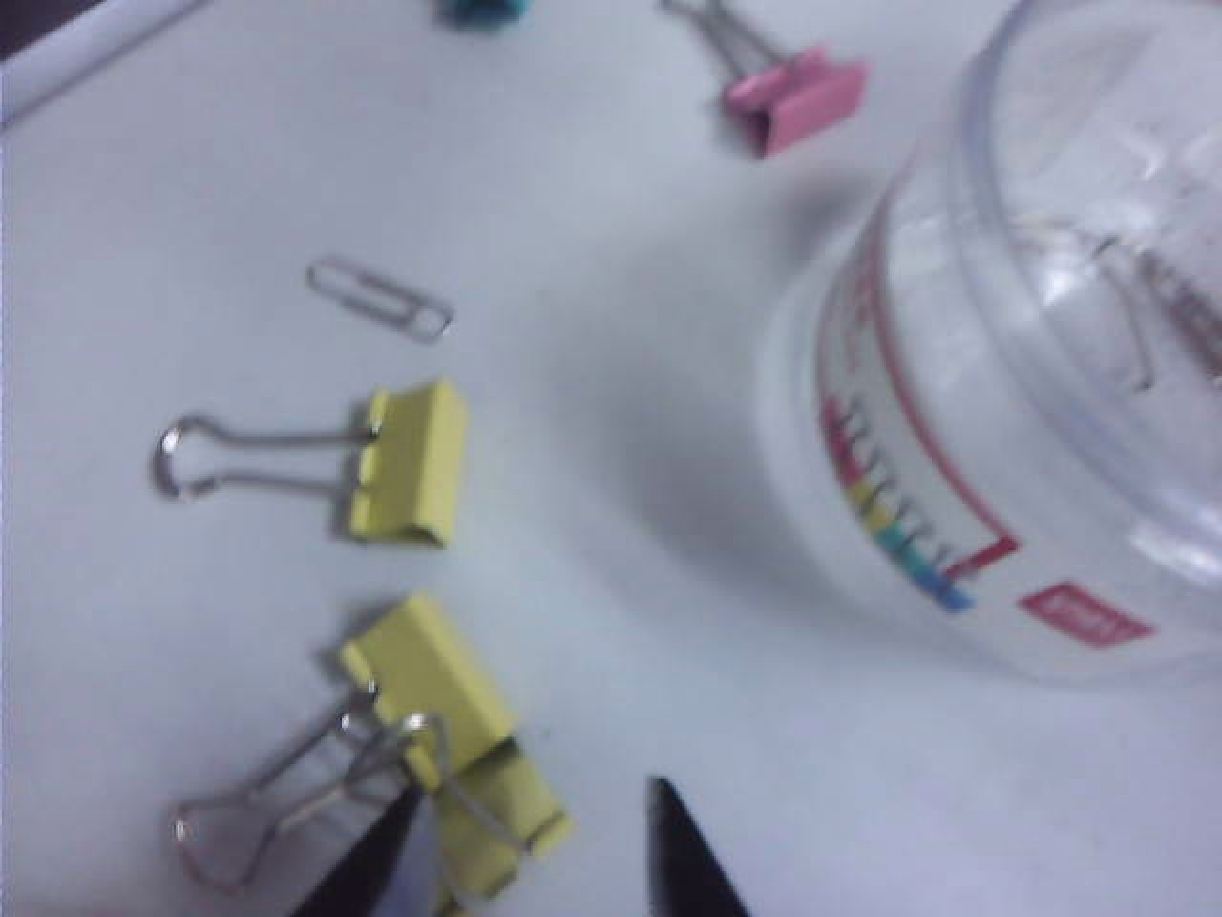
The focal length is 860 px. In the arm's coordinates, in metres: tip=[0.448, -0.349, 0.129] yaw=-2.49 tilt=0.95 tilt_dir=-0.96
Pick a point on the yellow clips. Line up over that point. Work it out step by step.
Yellow clips: at (413, 488)
Going straight down, the gripper lands at: (547, 825)
Gap right in the image ~ -0.024 m
Gap up in the image ~ 0.047 m
Image right, in the arm's axes = (cos(yaw), sin(yaw)) = (cos(-2.49), sin(-2.49)) = (-0.795, -0.606)
Image up, in the arm's axes = (-sin(yaw), cos(yaw)) = (0.606, -0.795)
Move = gap right * image right + gap up * image up = -0.024 * (-0.795, -0.606) + 0.047 * (0.606, -0.795) = (0.048, -0.023) m
Target = tip + move = (0.448, -0.349) + (0.048, -0.023) = (0.496, -0.372) m
Length of the move = sqrt(0.048**2 + (-0.023)**2) = 0.053 m
Lined up already (within 0.02 m)? 0.053 >= 0.02, so no
